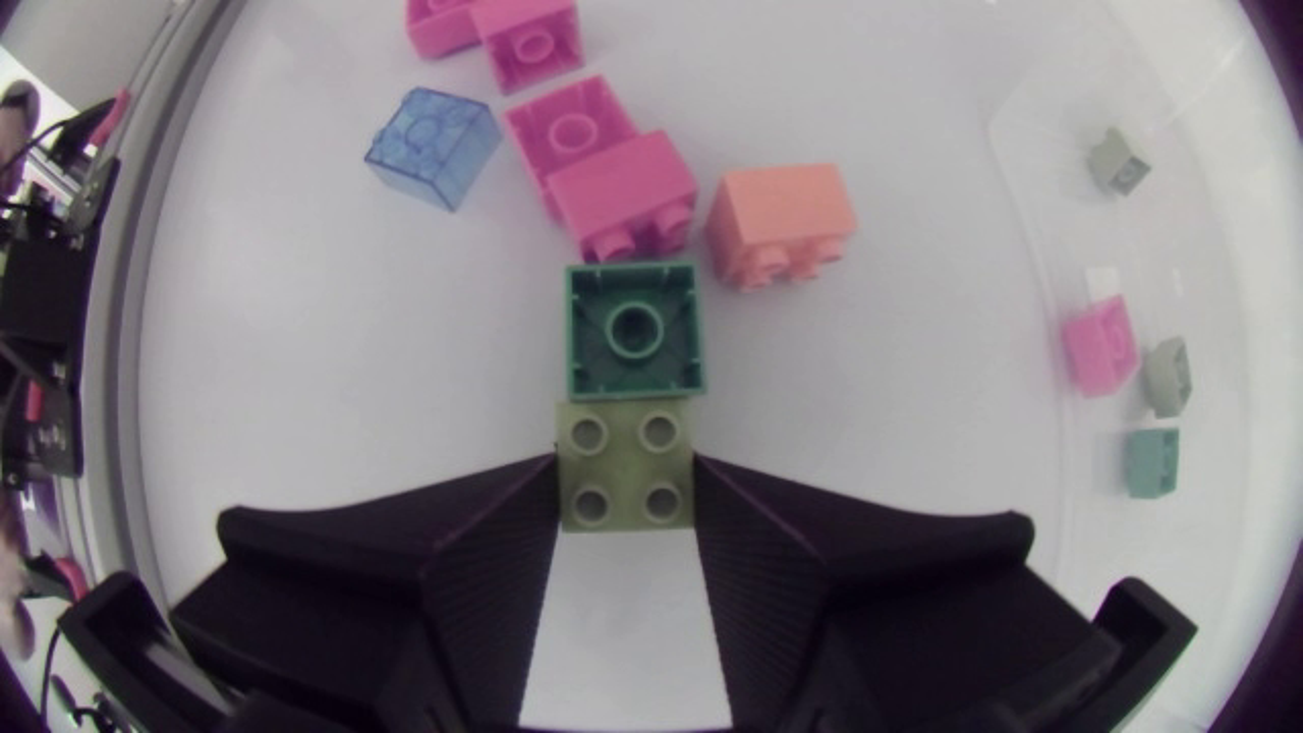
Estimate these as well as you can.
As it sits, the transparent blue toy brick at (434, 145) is 0.7 inches tall.
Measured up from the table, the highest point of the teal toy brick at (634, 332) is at 0.9 inches.
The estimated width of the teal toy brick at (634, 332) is 1.2 inches.
